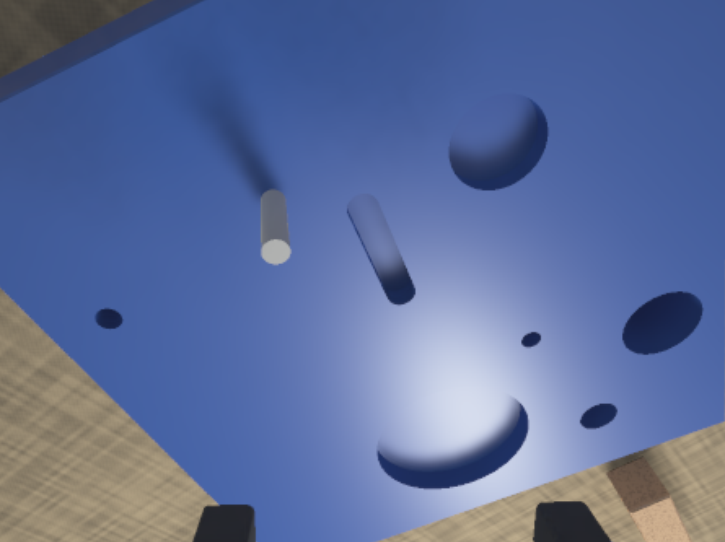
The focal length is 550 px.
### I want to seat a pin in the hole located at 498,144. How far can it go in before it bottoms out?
0.5 cm

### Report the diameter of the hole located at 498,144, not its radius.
1.9 cm

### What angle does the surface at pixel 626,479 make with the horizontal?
90°

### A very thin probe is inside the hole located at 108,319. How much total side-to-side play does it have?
0.5 cm

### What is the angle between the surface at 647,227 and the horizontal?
0°

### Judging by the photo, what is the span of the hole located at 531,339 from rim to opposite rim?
0.5 cm

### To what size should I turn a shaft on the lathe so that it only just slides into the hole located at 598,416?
1.0 cm

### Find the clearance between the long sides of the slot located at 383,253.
0.6 cm

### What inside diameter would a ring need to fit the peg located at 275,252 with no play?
0.5 cm

